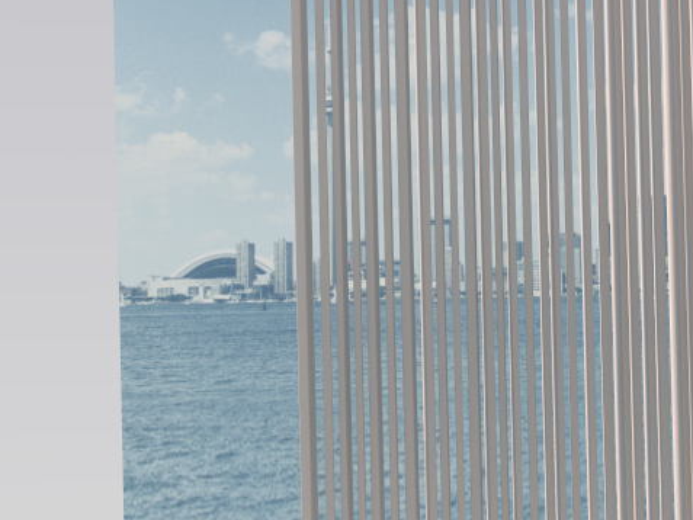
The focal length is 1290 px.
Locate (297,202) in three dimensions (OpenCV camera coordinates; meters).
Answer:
(-0.08, -0.09, 2.03)

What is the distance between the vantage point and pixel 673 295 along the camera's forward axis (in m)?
2.31

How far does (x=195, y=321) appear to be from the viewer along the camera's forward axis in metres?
32.7

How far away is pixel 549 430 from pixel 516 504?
14 centimetres

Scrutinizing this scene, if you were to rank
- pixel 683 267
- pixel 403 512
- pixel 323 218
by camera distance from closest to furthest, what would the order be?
1. pixel 323 218
2. pixel 683 267
3. pixel 403 512

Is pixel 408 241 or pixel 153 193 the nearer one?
pixel 408 241

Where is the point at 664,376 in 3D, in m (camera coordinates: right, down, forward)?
(0.56, 0.20, 2.25)

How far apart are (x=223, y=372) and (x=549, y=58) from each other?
30.8m

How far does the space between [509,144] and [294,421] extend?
99.9ft

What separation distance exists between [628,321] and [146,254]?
31.3 m

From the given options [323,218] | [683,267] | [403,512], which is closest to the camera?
[323,218]

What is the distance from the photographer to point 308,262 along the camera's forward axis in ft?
6.71

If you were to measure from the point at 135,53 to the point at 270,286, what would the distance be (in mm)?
6993

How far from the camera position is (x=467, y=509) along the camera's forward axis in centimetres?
3153

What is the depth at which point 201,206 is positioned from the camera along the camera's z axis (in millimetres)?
32826

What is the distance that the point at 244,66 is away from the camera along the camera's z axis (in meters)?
32.8

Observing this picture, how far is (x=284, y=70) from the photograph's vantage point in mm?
32583

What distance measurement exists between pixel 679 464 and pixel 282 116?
3062 centimetres

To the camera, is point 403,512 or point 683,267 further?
point 403,512

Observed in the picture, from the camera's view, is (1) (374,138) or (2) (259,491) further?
(2) (259,491)

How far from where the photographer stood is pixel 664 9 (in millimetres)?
2330

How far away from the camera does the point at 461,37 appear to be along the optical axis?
2.14m

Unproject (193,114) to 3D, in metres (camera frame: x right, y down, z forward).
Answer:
(-3.90, -3.72, 32.94)
